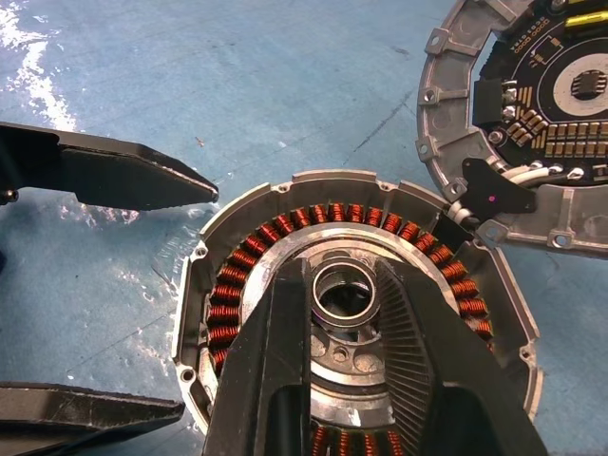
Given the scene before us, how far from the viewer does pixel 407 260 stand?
0.113 m

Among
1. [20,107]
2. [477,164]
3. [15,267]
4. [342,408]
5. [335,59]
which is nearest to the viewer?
[342,408]

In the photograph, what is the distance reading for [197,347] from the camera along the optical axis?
0.335 ft

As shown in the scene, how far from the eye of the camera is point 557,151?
4.07 inches

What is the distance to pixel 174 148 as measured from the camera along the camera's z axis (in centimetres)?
17.6

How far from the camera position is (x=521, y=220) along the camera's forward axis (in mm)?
106

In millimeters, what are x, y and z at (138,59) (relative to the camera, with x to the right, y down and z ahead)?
(-95, -100, 217)

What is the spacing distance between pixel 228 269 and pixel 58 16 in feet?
0.784

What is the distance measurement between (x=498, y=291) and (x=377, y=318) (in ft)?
0.125

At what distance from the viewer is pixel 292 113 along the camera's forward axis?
198mm

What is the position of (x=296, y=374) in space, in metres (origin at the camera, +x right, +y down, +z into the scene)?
(-0.001, 0.024, 0.063)

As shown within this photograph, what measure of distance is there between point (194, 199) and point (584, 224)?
4.71 inches

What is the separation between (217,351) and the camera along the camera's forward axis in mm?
102

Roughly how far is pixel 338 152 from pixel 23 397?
149 mm

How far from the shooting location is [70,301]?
12.8cm

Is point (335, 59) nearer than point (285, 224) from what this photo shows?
No

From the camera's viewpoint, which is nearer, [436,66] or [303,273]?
[303,273]
